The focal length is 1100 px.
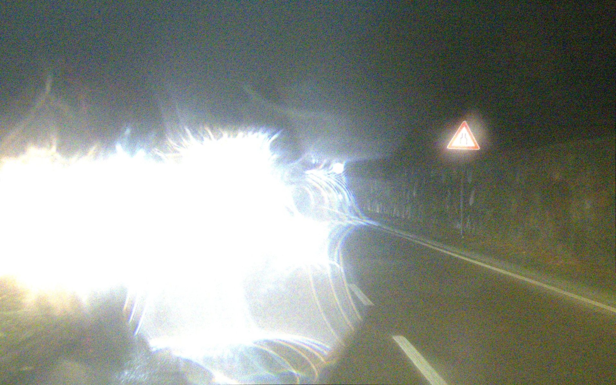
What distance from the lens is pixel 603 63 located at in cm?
2971

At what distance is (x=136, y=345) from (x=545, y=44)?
2579 centimetres

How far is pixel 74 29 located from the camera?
34.4ft

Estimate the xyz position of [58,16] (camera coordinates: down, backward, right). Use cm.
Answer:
(-162, -1045, -235)

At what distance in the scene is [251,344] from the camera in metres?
10.5

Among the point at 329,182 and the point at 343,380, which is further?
the point at 329,182

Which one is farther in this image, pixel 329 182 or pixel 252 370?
pixel 329 182

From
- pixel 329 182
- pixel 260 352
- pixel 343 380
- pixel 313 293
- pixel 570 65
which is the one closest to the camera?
pixel 343 380

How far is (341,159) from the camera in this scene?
67.2 meters

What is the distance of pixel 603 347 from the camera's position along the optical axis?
10.6 metres

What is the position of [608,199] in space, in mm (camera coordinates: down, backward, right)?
(185, -18842, 5179)

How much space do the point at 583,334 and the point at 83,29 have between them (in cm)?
598

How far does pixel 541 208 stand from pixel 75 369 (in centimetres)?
1551

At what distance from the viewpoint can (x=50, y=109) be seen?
10.4 metres

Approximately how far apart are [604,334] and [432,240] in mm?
16866

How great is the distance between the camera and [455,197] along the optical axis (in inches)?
1122

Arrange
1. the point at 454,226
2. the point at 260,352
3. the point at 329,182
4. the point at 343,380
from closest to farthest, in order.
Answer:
1. the point at 343,380
2. the point at 260,352
3. the point at 454,226
4. the point at 329,182

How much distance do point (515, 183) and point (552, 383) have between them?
17456 millimetres

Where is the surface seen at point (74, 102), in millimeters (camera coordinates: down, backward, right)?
(-822, -10509, -2210)

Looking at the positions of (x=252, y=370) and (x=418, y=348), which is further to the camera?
(x=418, y=348)

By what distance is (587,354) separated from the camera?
402 inches

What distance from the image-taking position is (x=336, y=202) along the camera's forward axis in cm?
6720

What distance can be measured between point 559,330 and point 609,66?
799 inches
